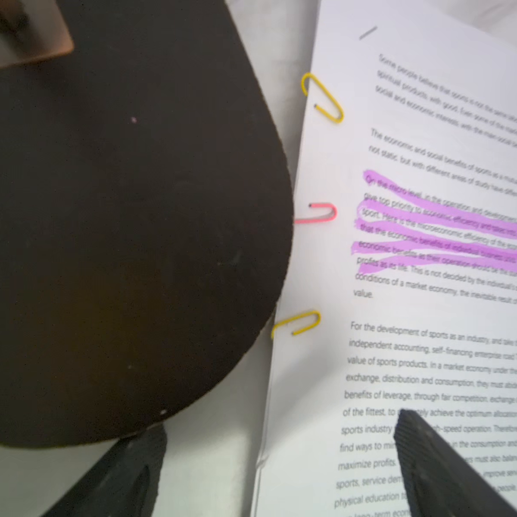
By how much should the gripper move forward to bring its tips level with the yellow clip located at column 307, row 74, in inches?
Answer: Approximately 2.9 in.
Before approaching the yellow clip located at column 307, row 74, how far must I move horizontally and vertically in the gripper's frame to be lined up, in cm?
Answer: Move 1.4 cm to the right and 9.8 cm up.
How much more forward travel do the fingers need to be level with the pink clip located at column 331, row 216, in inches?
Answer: Approximately 2.0 in.
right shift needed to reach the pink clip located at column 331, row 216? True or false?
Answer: True.
